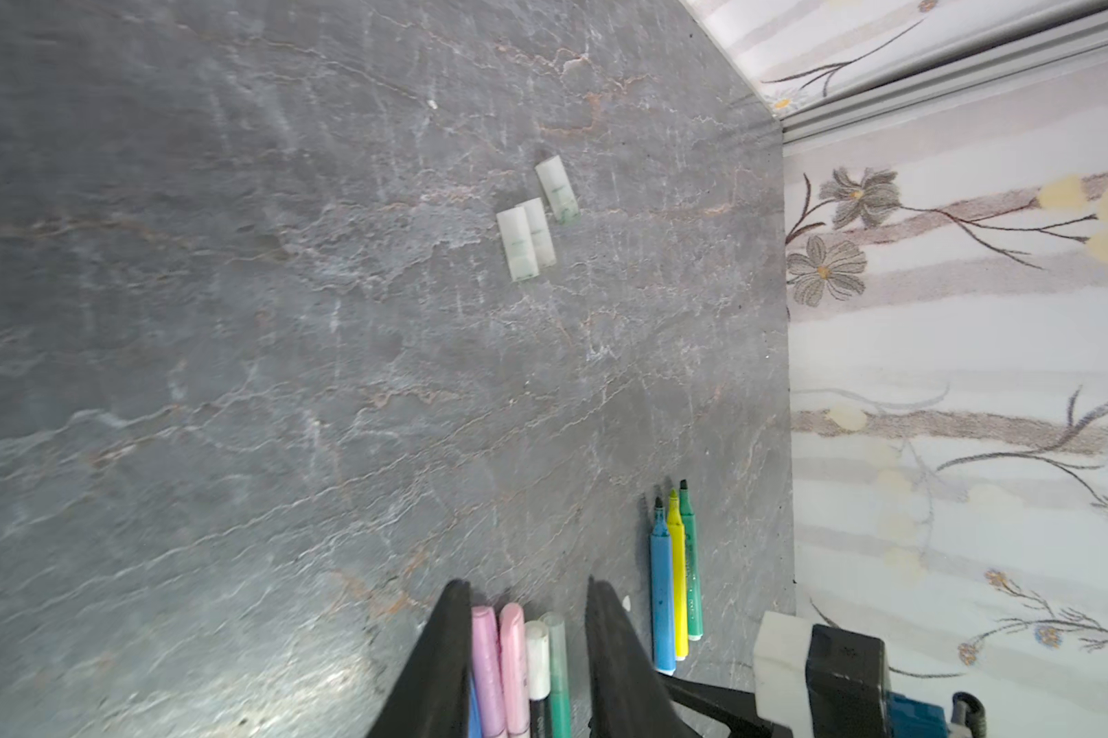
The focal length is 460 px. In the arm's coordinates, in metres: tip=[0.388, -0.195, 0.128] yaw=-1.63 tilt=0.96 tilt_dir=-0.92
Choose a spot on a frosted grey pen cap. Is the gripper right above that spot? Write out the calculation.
Frosted grey pen cap: at (551, 619)
Spot straight below the gripper: (299, 505)
Error right in the image ≈ 0.141 m
Error up in the image ≈ -0.085 m
Image right, in the arm's axes = (cos(yaw), sin(yaw)) = (cos(-1.63), sin(-1.63)) = (-0.059, -0.998)
Image up, in the arm's axes = (-sin(yaw), cos(yaw)) = (0.998, -0.059)
Move = error right × image right + error up × image up = 0.141 × (-0.059, -0.998) + (-0.085) × (0.998, -0.059) = (-0.093, -0.136) m
New position = tip + move = (0.388, -0.195) + (-0.093, -0.136) = (0.295, -0.331) m
Length of the move = √((-0.093)² + (-0.136)²) = 0.165 m
Lined up (within 0.02 m)? 0.165 ≥ 0.02, so no
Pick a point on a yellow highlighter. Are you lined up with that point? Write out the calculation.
Yellow highlighter: at (675, 512)
Spot straight below the gripper: (299, 505)
Error right in the image ≈ 0.281 m
Error up in the image ≈ -0.053 m
Image right, in the arm's axes = (cos(yaw), sin(yaw)) = (cos(-1.63), sin(-1.63)) = (-0.059, -0.998)
Image up, in the arm's axes = (-sin(yaw), cos(yaw)) = (0.998, -0.059)
Move = error right × image right + error up × image up = 0.281 × (-0.059, -0.998) + (-0.053) × (0.998, -0.059) = (-0.069, -0.277) m
New position = tip + move = (0.388, -0.195) + (-0.069, -0.277) = (0.319, -0.472) m
Length of the move = √((-0.069)² + (-0.277)²) = 0.285 m
Lined up (within 0.02 m)? 0.285 ≥ 0.02, so no
